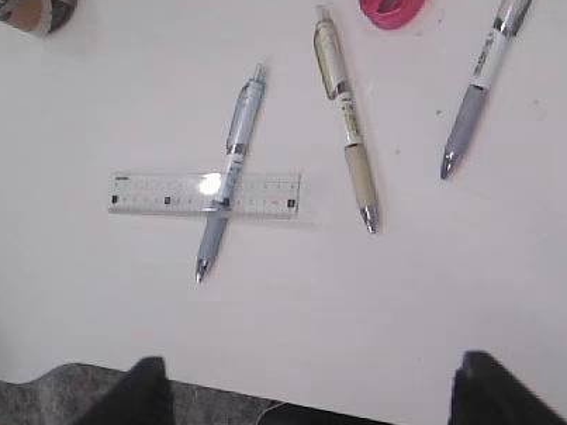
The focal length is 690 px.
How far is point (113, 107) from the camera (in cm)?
51.1
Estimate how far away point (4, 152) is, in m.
0.553
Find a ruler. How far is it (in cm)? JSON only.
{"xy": [265, 196], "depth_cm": 43.9}
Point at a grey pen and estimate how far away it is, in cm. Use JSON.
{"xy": [252, 93], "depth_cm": 45.5}
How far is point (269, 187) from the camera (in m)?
0.438
